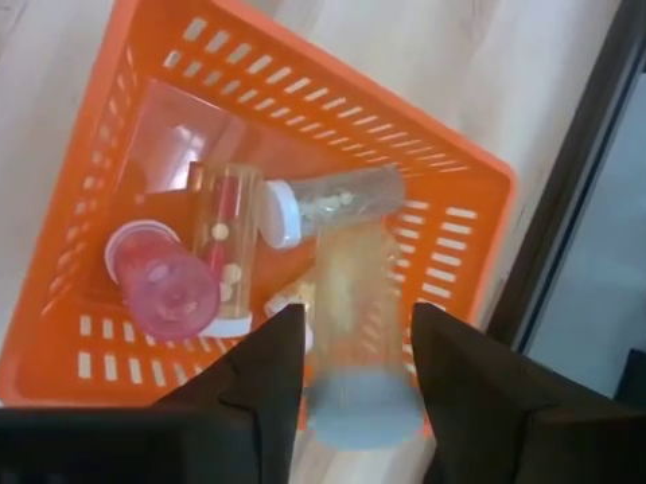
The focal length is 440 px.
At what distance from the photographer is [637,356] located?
5.835ft

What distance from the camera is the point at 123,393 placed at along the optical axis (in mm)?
123

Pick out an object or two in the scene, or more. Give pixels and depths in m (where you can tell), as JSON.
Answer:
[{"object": "pink bottle", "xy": [162, 285], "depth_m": 0.116}, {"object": "basket", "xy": [451, 202], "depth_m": 0.187}, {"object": "clear bottle", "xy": [337, 199]}, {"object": "yellowish pill bottle", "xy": [351, 303], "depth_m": 0.114}]

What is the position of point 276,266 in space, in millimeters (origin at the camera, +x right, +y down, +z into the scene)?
(-20, 11, 191)

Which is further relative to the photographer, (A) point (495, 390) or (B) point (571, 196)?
(B) point (571, 196)

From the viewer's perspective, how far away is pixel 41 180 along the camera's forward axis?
0.14m

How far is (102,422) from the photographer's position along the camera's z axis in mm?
35

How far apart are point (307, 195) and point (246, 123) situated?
3.9 cm

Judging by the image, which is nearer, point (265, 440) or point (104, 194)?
point (265, 440)

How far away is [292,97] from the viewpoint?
0.15 metres

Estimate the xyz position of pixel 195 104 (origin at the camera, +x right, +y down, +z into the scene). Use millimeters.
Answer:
(-48, -52, 164)

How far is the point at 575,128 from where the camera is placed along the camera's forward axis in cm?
28.1

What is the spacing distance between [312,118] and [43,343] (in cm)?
11.3

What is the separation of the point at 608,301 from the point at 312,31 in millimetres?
1947

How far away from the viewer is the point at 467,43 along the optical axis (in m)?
0.23

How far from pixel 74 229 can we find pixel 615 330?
208.3 centimetres

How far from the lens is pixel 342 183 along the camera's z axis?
0.17 m

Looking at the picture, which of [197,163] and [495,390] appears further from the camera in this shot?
[197,163]
